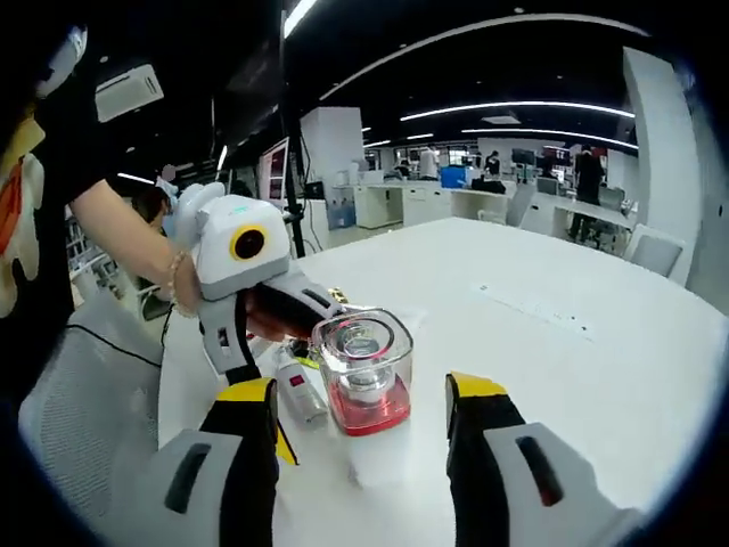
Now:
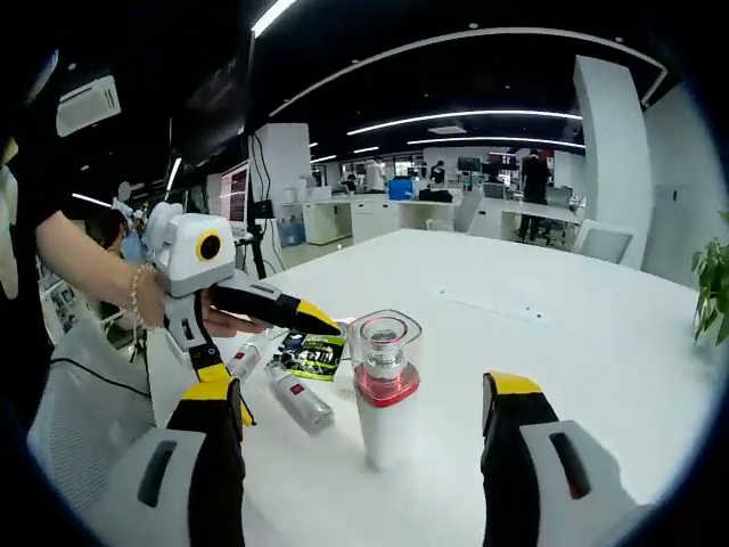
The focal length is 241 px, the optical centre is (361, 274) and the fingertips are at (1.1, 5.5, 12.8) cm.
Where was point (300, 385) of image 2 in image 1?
[301, 377]
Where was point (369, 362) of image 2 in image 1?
[343, 382]
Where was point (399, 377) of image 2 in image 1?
[383, 400]
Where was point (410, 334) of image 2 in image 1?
[397, 348]
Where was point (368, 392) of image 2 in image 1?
[340, 418]
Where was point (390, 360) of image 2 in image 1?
[370, 380]
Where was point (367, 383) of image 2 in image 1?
[339, 406]
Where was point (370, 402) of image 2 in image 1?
[343, 430]
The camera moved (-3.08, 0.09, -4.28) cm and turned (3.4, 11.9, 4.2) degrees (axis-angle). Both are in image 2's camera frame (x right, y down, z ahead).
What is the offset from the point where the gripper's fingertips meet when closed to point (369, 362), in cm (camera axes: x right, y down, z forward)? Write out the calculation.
Match in image 1: (343, 382)
Lens distortion: small
With the camera's turn undone = (343, 382) rotated by (-3.4, -11.9, -4.2) degrees = (299, 407)
Shift in x = 299 − 369 = -70 px
Pixels from centre = 299 − 361 = -62 px
Depth = (focal length × move right − pixels from centre × move ahead) / shift = (241 × (-3.08) − (-62) × (-4.28)) / (-70) = (-742.28 − 265.36) / (-70) = -1007.64 / (-70) = 14.4 cm
Right of the camera ≈ 0.5 cm
Down from the camera ≈ 5.6 cm
Offset = (right, down, depth) − fingertips = (0.5, 5.6, 14.4) − (1.1, 5.5, 12.8) = (-0.6, 0.1, 1.6) cm
Would the fingertips close on that exact spot? no
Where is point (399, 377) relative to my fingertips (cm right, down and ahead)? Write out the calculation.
Match in image 1: (383, 400)
Lens distortion: small
With the camera's turn undone = (383, 400) rotated by (-3.4, -11.9, -4.2) degrees = (343, 418)
Shift in x = 343 − 399 = -56 px
Pixels from centre = 343 − 361 = -18 px
Depth = (focal length × move right − pixels from centre × move ahead) / shift = (241 × (-3.08) − (-18) × (-4.28)) / (-56) = (-742.28 − 77.04) / (-56) = -819.32 / (-56) = 14.6 cm
Right of the camera ≈ 2.5 cm
Down from the camera ≈ 6.8 cm
Offset = (right, down, depth) − fingertips = (2.5, 6.8, 14.6) − (1.1, 5.5, 12.8) = (1.4, 1.3, 1.8) cm
Would the fingertips close on that exact spot? no
